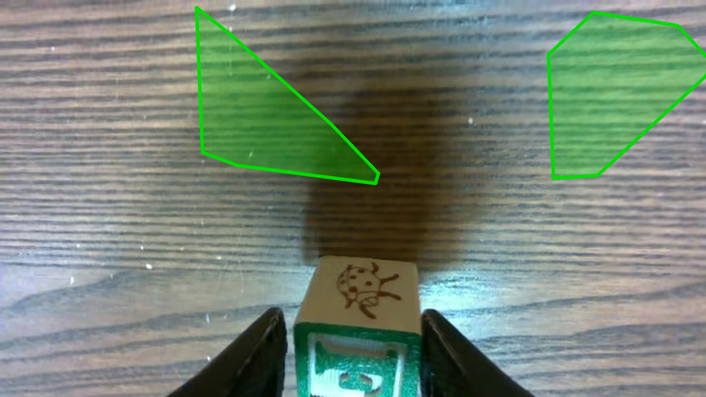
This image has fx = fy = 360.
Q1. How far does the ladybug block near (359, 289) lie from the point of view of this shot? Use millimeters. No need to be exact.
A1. 94

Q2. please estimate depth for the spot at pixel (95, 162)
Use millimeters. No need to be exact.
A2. 109

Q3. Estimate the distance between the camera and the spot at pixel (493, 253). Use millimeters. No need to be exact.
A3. 103

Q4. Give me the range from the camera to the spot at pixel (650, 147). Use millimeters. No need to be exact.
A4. 88

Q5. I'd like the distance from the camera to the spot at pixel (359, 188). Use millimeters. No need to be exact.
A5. 101

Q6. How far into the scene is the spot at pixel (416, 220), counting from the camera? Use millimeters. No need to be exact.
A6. 102

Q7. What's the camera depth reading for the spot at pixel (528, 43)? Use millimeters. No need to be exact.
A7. 83

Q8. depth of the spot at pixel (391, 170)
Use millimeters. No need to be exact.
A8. 98

